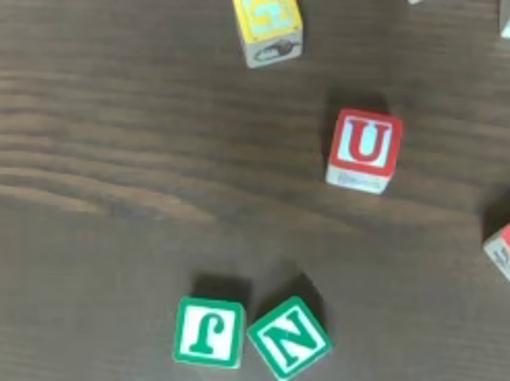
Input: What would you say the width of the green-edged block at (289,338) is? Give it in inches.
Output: 1.2 inches.
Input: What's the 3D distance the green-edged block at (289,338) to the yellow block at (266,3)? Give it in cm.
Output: 16.9 centimeters.
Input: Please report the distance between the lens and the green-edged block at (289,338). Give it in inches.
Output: 12.1 inches.
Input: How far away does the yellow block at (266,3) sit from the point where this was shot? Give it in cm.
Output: 34.4 centimeters.
